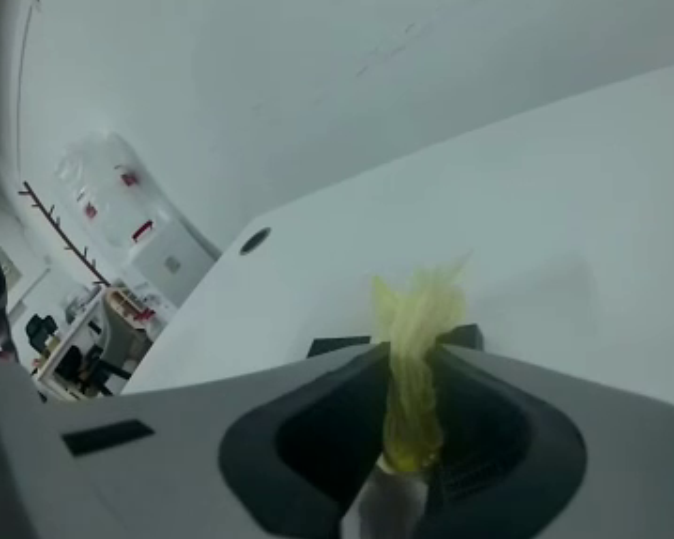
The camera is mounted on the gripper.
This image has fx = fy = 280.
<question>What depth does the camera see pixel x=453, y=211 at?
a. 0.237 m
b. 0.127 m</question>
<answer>a</answer>
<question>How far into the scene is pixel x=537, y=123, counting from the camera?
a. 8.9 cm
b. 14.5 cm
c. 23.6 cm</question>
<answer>c</answer>
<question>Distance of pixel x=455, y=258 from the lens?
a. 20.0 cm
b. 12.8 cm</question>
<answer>a</answer>
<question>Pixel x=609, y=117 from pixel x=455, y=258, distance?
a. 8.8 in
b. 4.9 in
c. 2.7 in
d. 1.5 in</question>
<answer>a</answer>
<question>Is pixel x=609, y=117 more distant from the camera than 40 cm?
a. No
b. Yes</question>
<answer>a</answer>
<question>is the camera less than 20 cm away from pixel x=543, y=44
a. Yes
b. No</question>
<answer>b</answer>
